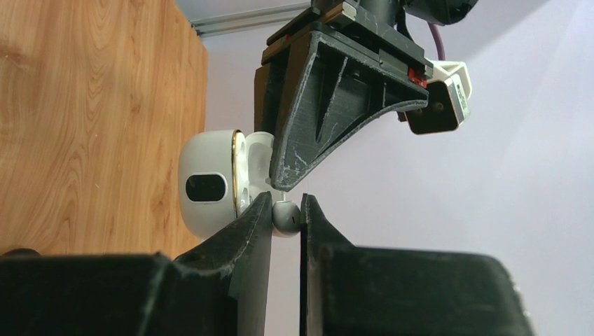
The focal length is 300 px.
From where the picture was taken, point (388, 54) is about 18.0 centimetres away.
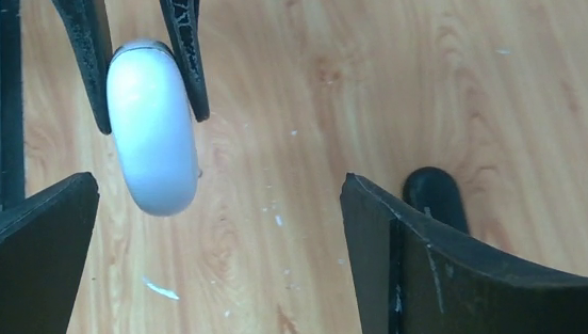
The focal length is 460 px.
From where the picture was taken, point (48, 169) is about 37.4 centimetres away.
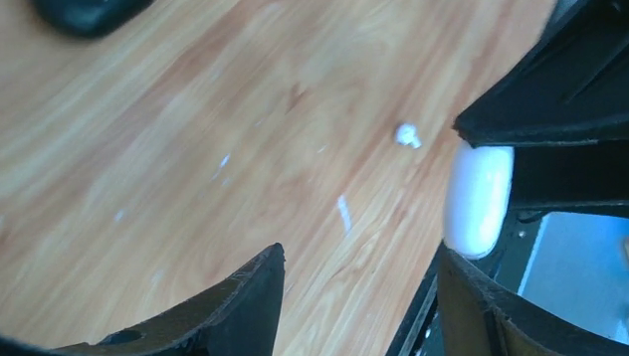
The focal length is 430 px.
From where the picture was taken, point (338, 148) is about 34.4 centimetres away.
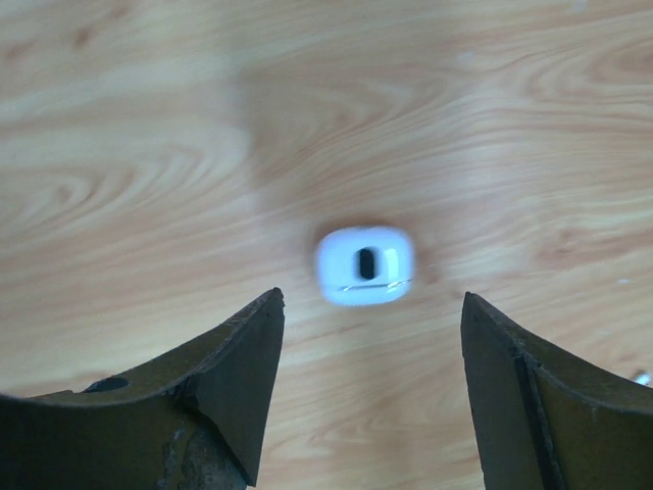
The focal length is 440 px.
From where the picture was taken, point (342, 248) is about 23.9 centimetres away.
